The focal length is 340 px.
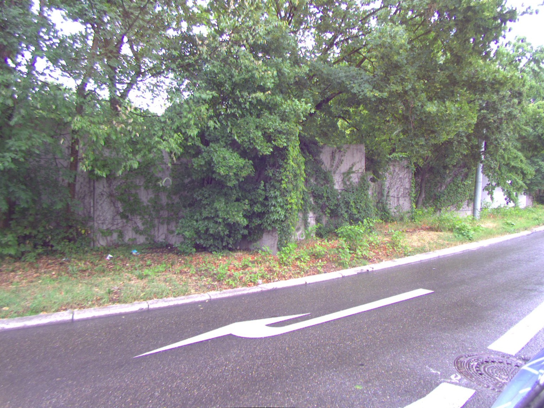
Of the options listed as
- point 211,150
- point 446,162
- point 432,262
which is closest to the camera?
point 211,150

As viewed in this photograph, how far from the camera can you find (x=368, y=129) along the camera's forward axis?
14439 mm

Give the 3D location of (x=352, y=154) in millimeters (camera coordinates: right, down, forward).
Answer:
(2840, -1712, 12082)

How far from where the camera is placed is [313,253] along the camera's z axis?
829 centimetres

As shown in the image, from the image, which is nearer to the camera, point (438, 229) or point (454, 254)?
point (454, 254)

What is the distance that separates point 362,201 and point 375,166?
257 cm

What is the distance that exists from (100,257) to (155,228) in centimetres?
228

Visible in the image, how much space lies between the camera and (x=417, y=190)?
1933cm

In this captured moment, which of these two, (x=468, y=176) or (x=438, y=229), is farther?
(x=468, y=176)

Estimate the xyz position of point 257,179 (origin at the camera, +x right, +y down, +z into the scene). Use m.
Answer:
(-0.38, -0.64, 9.01)

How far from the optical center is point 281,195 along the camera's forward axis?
804 cm

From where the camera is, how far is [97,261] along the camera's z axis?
6.98m

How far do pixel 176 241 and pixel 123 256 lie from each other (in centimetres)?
124

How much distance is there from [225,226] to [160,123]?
278 cm

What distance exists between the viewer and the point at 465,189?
19374 millimetres

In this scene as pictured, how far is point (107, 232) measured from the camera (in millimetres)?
8700

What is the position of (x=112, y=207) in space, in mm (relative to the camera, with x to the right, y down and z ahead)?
(-4237, 79, 8822)

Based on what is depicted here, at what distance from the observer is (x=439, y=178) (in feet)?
63.2

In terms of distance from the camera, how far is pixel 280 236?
26.9ft

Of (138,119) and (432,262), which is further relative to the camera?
(432,262)

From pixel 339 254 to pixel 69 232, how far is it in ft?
21.1

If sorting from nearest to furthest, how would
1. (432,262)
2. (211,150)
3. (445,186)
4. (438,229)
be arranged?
(211,150)
(432,262)
(438,229)
(445,186)

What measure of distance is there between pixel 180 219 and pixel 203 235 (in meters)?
0.67
